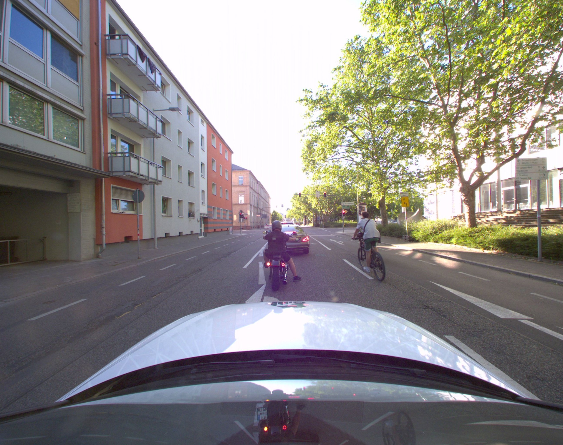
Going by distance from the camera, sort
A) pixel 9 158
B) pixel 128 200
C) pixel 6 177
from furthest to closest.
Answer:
pixel 128 200 > pixel 6 177 > pixel 9 158

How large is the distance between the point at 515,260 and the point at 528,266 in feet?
3.01

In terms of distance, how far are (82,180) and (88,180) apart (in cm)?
23

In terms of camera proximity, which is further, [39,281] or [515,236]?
[515,236]

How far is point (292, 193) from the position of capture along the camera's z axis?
75437 millimetres

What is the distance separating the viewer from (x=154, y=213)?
13.1m

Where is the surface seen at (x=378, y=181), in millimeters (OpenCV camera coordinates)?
(8381, -3534, 18932)

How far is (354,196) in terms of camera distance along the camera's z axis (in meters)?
51.5

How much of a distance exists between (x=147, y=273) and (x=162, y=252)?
5.04m

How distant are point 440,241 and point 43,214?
19.7m

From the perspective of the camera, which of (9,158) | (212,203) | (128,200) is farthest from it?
(212,203)

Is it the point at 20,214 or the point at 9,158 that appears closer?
the point at 9,158

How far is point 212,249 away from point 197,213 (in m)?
7.85

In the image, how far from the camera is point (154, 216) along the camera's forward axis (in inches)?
516

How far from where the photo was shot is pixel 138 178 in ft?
34.3

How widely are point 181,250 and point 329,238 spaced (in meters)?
12.8

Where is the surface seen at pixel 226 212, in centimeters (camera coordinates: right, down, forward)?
(-808, -116, 2872)

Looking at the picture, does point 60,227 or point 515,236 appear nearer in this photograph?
point 515,236

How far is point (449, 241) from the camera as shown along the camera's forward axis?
11.6 m

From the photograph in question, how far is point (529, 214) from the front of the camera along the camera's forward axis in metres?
14.7

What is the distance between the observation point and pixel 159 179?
39.9 feet

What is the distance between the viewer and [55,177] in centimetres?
835

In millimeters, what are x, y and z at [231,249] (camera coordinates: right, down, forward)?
(-3337, 1711, 12965)
